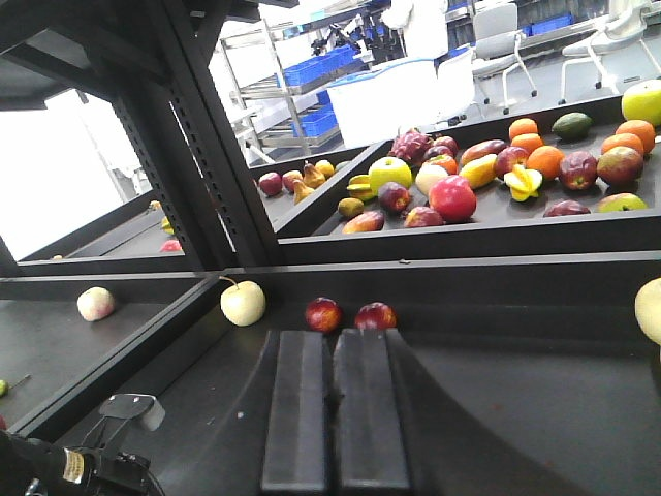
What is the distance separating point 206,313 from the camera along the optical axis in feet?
3.179

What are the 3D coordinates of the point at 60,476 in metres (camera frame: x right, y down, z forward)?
(-0.217, 0.200, 0.417)

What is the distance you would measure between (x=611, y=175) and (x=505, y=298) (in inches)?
15.25

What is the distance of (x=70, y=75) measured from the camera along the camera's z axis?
0.910 meters

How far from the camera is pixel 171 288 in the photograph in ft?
3.754

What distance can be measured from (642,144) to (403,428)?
1.147 meters

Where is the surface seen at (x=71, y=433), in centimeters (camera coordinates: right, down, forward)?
(-36.5, 28.9, 73.3)

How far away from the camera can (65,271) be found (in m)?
1.530

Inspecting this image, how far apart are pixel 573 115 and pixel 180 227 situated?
988 mm

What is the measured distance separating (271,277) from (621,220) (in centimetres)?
58.8

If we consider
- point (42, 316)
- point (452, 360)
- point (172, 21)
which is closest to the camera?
point (452, 360)

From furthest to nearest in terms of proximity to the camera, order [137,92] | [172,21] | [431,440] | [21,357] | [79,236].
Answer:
[79,236] → [21,357] → [137,92] → [172,21] → [431,440]

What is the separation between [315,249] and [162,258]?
0.456 meters

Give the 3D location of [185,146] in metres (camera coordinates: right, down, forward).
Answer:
(-0.293, -0.171, 1.047)

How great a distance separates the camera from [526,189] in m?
1.022

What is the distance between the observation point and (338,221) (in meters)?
1.309

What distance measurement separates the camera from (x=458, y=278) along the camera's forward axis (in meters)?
0.778

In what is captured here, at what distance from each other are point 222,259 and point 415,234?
1.475 ft

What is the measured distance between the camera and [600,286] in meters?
0.677

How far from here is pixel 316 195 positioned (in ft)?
4.352

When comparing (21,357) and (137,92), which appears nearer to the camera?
(137,92)

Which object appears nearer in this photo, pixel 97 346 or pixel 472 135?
pixel 97 346

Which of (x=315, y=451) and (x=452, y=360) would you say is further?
(x=452, y=360)
